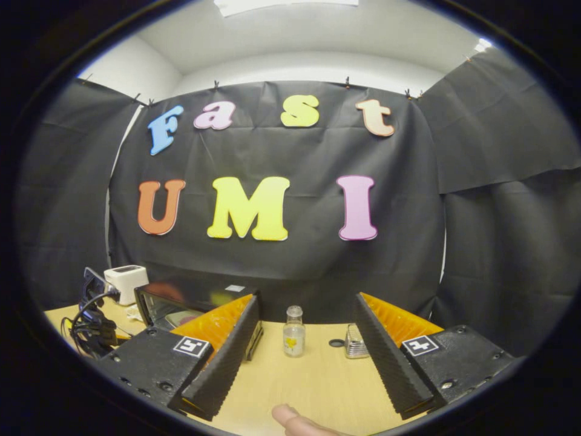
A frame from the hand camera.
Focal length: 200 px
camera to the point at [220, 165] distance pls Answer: It's roughly 83.7 cm from the lens.
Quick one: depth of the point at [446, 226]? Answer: 68.5 cm.
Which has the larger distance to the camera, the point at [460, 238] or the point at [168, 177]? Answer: It would be the point at [168, 177].
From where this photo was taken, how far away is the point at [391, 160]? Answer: I'd estimate 77.2 cm.
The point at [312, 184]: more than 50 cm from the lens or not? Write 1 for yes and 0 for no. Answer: 1
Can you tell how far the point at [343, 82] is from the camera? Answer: The depth is 87.8 cm.
